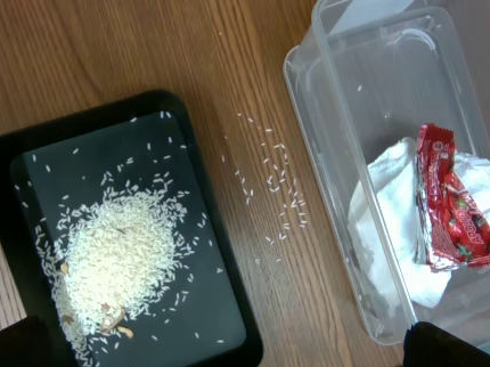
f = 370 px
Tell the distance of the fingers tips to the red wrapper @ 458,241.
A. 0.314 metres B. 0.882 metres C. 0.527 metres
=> A. 0.314 metres
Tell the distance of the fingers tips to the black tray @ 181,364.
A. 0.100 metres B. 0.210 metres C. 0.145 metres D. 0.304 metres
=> D. 0.304 metres
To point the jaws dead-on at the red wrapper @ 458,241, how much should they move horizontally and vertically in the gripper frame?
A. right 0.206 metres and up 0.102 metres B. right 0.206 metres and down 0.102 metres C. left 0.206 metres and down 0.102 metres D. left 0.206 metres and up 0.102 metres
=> B. right 0.206 metres and down 0.102 metres
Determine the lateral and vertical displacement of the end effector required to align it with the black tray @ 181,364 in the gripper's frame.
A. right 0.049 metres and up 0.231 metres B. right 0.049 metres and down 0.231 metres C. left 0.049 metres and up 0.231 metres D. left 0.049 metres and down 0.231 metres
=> D. left 0.049 metres and down 0.231 metres
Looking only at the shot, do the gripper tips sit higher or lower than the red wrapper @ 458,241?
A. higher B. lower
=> B. lower
